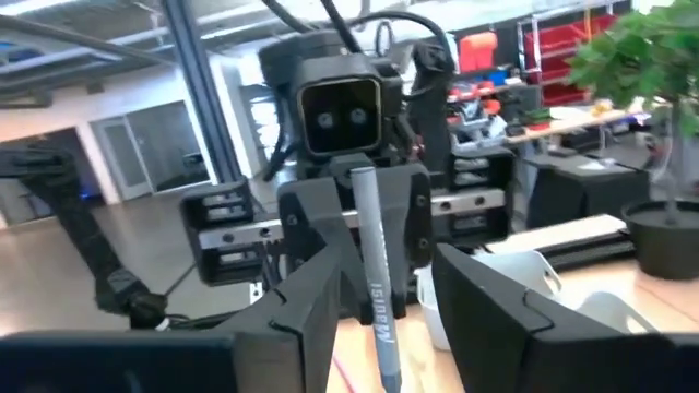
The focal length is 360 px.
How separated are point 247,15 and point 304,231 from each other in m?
4.719

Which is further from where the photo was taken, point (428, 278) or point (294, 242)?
point (428, 278)

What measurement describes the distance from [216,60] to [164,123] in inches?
45.03

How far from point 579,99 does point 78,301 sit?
5562 millimetres

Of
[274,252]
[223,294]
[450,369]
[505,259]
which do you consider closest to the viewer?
[274,252]

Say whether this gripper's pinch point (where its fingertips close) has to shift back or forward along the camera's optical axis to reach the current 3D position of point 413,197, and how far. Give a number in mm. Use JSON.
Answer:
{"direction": "forward", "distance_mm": 68}

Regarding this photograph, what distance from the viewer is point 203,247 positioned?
0.621ft

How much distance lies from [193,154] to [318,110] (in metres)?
5.274

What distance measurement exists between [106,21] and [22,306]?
117.65 inches

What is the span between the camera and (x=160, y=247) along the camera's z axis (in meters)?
4.083

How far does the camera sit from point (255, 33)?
436.8cm

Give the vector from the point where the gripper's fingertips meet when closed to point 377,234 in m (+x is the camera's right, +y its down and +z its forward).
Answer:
(-0.002, -0.007, 0.009)

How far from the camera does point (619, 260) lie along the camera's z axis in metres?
0.627

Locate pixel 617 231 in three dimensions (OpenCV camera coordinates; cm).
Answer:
(52.1, 6.5, 68.4)

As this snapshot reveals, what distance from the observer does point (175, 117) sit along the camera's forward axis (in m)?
4.813

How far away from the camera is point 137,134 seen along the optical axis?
4789mm

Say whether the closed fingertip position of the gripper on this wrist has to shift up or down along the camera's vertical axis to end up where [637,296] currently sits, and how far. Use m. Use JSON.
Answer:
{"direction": "down", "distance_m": 0.130}

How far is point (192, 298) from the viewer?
8.850ft

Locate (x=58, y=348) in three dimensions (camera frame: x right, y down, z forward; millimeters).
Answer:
(-29, 15, 35)

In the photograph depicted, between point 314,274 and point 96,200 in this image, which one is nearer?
point 314,274

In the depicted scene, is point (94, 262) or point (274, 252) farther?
point (94, 262)

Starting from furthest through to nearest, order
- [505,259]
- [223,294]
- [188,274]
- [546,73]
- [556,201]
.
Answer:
[546,73] > [188,274] > [223,294] > [556,201] > [505,259]

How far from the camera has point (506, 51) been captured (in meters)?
4.038

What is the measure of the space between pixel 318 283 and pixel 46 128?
239.18 inches

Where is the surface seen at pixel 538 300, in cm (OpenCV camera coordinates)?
(3.7, 2.0, 6.9)

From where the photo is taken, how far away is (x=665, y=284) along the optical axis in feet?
1.785

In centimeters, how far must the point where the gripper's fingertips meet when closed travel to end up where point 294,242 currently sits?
8.0
